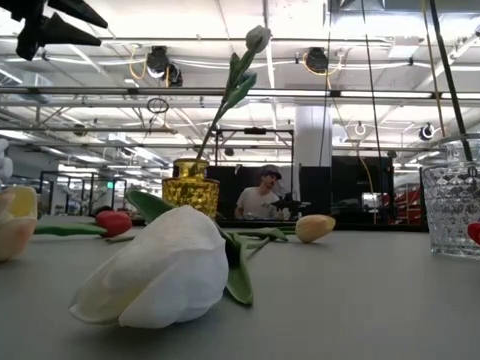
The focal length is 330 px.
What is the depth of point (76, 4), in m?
0.459
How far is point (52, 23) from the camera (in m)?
0.485
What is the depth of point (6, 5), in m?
0.436
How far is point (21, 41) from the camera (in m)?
0.475
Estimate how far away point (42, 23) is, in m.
0.476
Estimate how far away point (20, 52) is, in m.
0.489
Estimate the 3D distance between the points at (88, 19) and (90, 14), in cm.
0.8
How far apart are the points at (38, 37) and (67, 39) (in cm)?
4.0
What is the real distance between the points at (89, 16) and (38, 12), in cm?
7.4
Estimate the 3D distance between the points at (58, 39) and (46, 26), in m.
0.025
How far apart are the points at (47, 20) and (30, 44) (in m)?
0.044
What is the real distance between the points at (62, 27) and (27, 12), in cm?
4.3
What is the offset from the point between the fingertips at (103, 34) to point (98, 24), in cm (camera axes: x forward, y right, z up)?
-2.2, 0.4, 0.5
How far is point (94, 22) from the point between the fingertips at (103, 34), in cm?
2.7
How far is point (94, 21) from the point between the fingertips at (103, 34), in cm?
2.9
